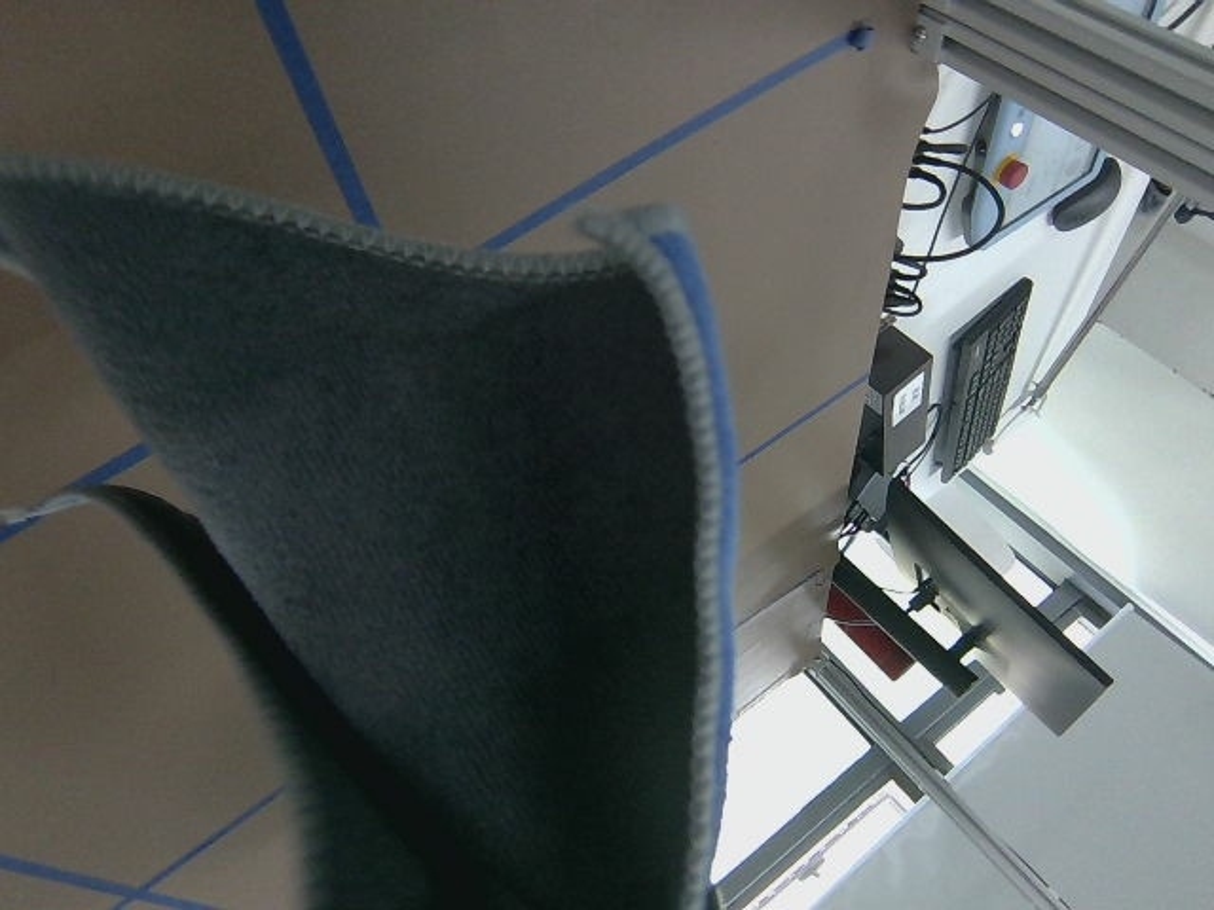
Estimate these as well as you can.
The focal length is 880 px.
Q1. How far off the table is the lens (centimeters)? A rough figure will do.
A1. 35 centimetres

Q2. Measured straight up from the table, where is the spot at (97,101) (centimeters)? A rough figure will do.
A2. 0 centimetres

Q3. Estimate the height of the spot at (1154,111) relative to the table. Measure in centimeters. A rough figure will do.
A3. 17 centimetres

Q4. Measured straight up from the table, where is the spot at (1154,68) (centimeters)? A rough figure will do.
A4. 16 centimetres

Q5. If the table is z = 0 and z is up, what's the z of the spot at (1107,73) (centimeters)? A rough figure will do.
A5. 14 centimetres

